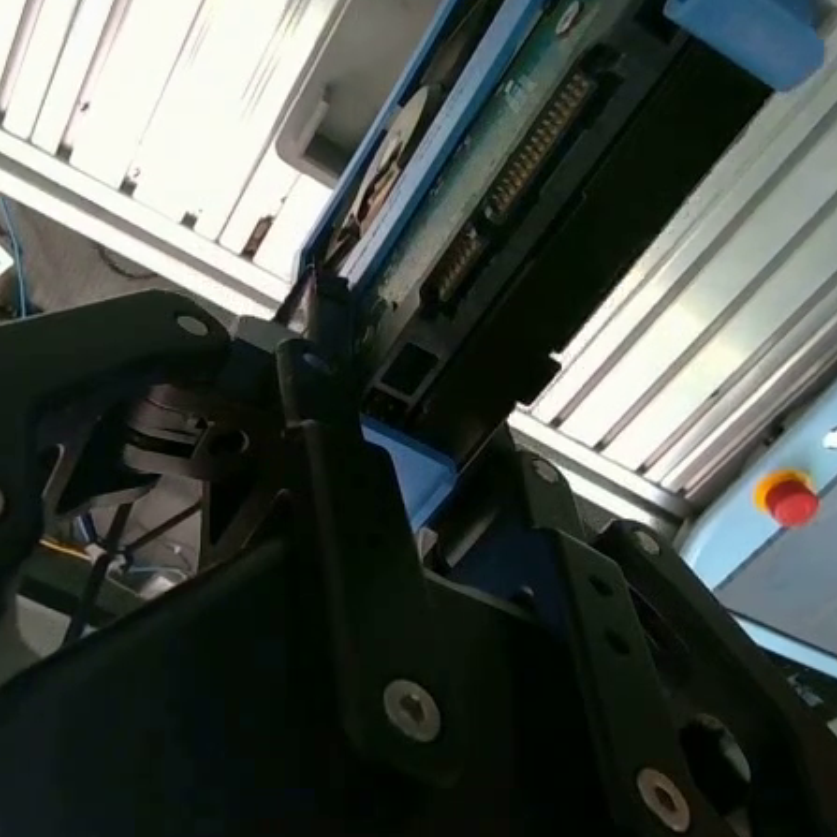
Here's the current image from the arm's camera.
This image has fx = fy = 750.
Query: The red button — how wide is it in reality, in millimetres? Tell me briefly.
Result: About 32 mm across.
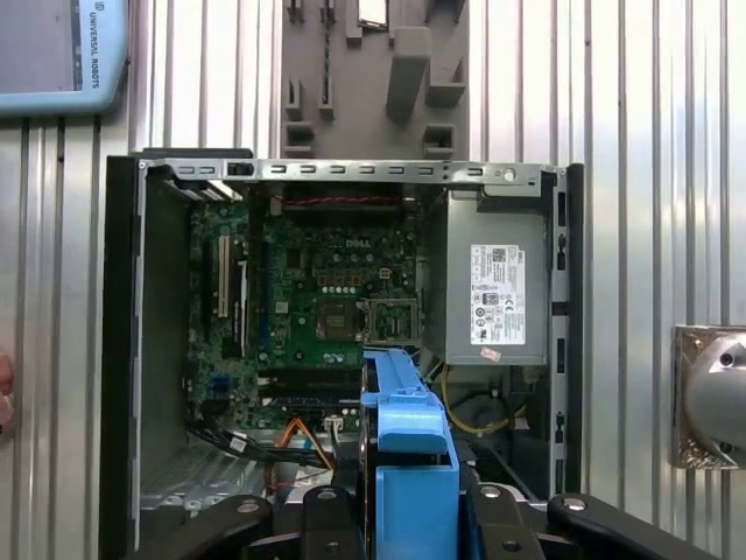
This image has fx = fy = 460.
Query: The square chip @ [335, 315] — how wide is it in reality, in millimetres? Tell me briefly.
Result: About 42 mm across.
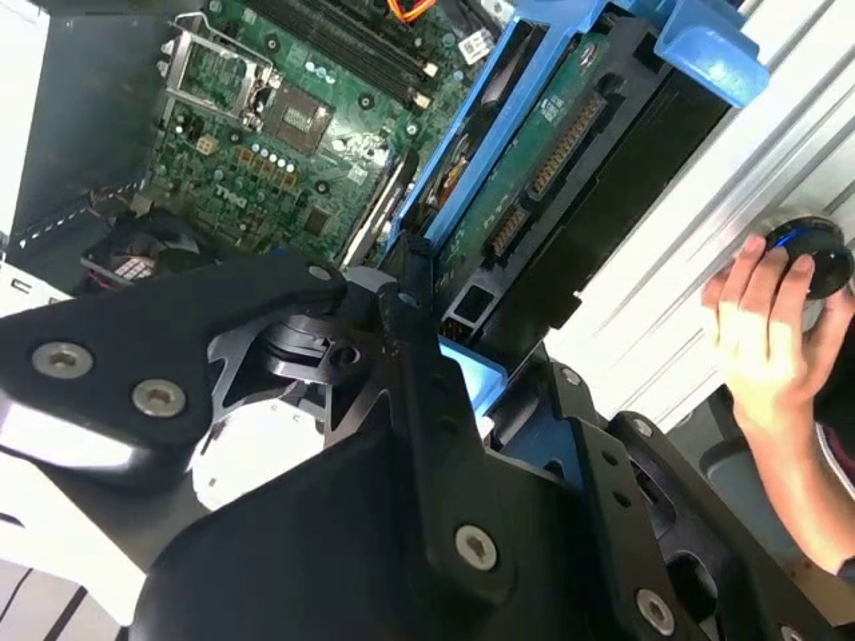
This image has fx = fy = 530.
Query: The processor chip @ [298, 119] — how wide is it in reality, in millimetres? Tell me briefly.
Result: About 42 mm across.
